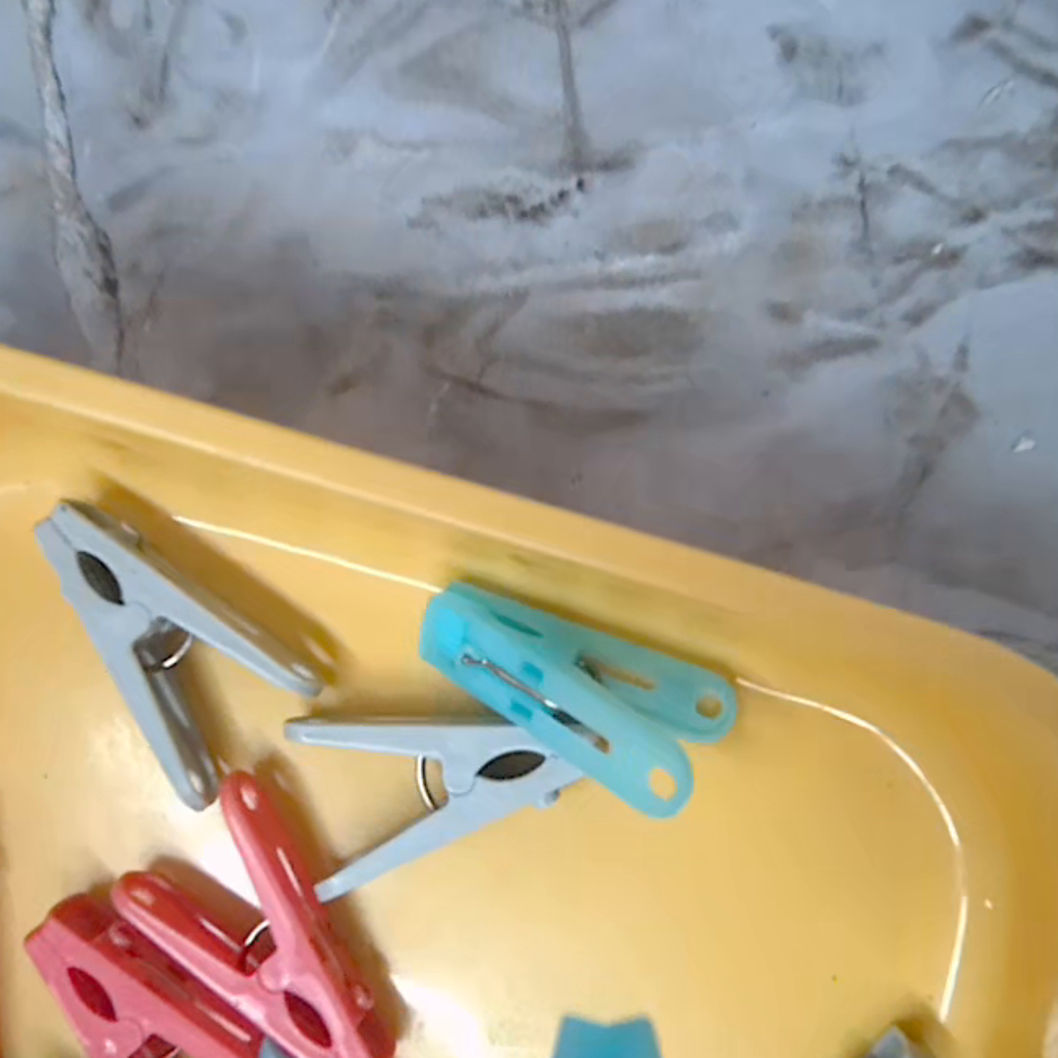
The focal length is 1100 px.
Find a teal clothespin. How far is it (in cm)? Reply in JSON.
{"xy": [608, 701], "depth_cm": 18.2}
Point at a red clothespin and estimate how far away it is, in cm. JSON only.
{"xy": [139, 1014], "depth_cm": 19.5}
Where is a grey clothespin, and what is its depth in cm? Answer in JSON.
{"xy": [139, 606], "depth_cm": 19.5}
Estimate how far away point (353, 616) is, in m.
0.204
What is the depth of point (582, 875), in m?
0.203
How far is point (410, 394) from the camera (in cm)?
20.5
